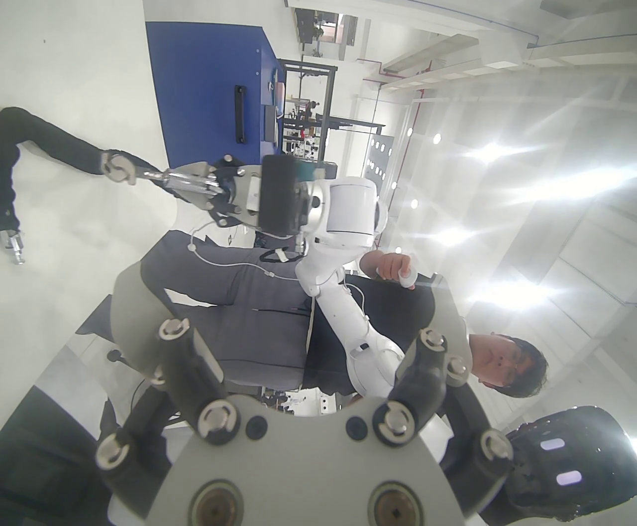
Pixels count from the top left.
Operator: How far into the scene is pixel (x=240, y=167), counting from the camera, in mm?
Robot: approx. 276 mm
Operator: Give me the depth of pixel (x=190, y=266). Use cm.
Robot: approx. 81 cm
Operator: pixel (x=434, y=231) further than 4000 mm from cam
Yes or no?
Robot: yes
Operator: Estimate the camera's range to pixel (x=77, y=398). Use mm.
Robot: approx. 632 mm
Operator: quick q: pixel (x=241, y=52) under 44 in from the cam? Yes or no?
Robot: yes
